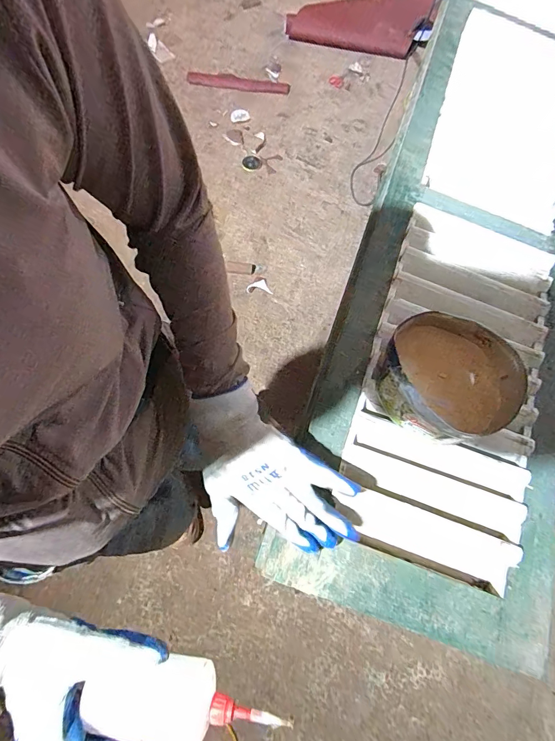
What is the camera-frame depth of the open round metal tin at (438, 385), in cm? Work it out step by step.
Edge pixels: (380, 353), (519, 412)
Physical span across the view ~ 18.1 cm
Span in the image = sqrt((519 - 380)**2 + (412 - 353)**2) = 151 px
Focal length ~ 380 px
Depth = focal length * physical span / span in the image = 380 * 18.1 / 151 = 45.5 cm
